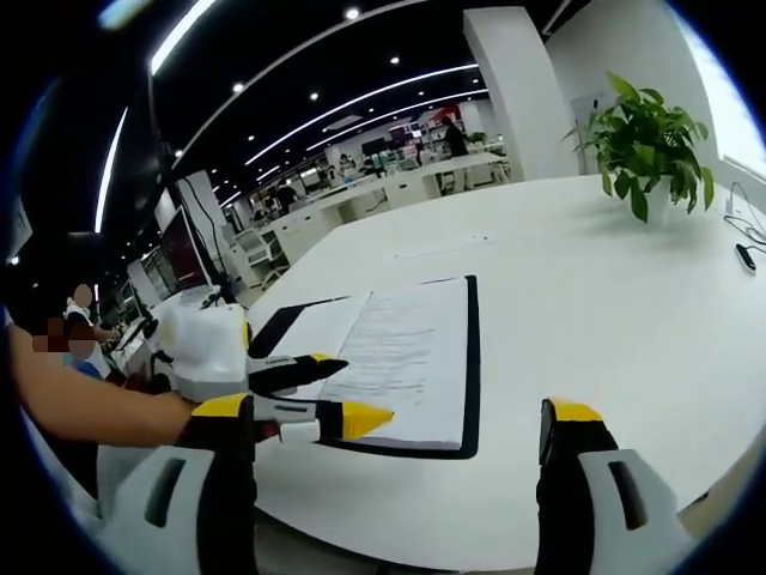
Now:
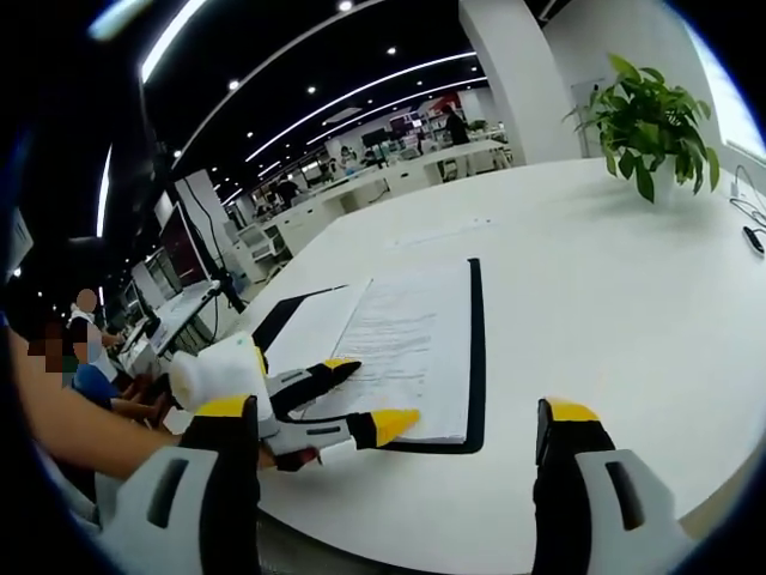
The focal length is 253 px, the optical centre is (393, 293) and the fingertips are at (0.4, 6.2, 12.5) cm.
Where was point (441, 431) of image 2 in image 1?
[437, 437]
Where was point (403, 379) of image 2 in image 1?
[403, 389]
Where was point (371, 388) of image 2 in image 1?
[371, 397]
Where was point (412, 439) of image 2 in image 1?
[411, 444]
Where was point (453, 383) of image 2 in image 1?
[450, 394]
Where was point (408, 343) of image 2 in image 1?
[408, 355]
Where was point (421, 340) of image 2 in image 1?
[421, 354]
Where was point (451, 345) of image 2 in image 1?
[449, 358]
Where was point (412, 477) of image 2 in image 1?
[411, 480]
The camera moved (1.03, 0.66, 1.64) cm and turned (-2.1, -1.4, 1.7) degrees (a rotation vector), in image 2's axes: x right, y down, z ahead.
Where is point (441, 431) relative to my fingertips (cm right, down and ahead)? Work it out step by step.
Same point in image 1: (437, 437)
Lens distortion: too large to triangulate
Depth ~ 19.1 cm
Right of the camera ~ 4.1 cm
Down from the camera ~ 11.9 cm
Offset = (right, down, depth) - fingertips = (4.1, 11.9, 19.1) - (0.4, 6.2, 12.5) = (3.7, 5.7, 6.6) cm
If I closed now, would that point be between the fingertips? no
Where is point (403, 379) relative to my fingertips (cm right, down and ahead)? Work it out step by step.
Same point in image 1: (403, 389)
Lens distortion: small
Corrected for the turn = (403, 389) rotated by (2.1, 1.4, -1.7) degrees = (412, 378)
Disparity in x = 412 - 403 = 9 px, too small to triangulate
Depth ~ 25.6 cm
Right of the camera ~ 1.1 cm
Down from the camera ~ 9.1 cm
Offset = (right, down, depth) - fingertips = (1.1, 9.1, 25.6) - (0.4, 6.2, 12.5) = (0.7, 2.9, 13.1) cm
If I closed now, would that point be between the fingertips? no
